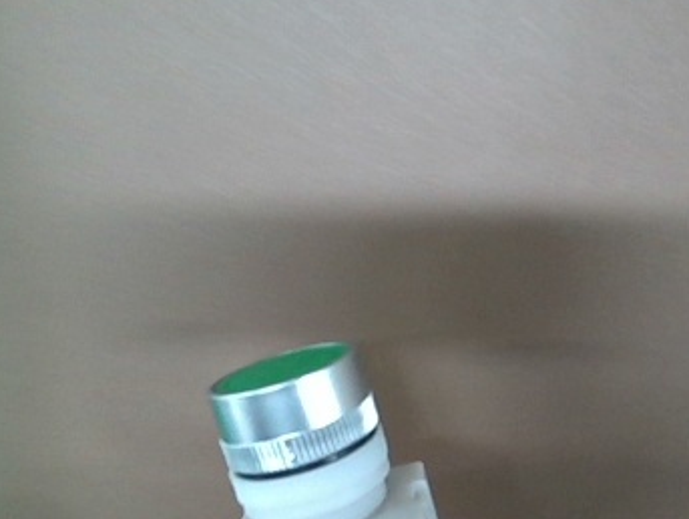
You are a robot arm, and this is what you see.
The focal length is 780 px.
The distance between the camera and point (57, 65) comes out to 17.1 cm.
Point (35, 503) lies at roughly 19.0 cm from the camera.
The z-distance from the camera to point (422, 246) is 16.9 cm.
From the lens, point (422, 194) is about 16.7 cm away.
Point (302, 264) appears at a camera distance of 17.3 cm.
A string stretched from point (422, 194) to point (563, 137) would measure 3.1 cm.
